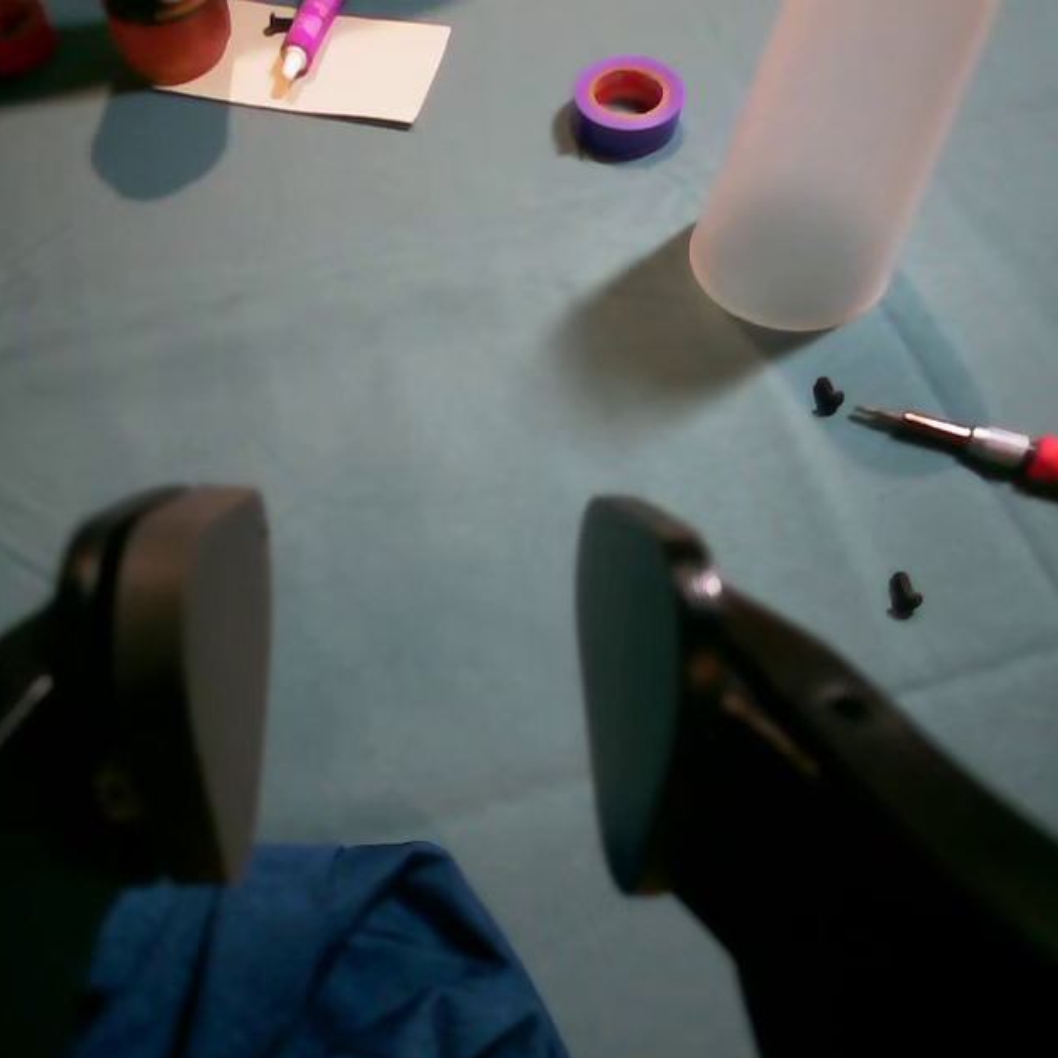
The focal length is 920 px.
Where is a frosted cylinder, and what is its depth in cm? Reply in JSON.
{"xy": [865, 64], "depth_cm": 28.9}
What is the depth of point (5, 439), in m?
0.36
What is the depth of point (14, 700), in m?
0.08
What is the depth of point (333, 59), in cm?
45.8
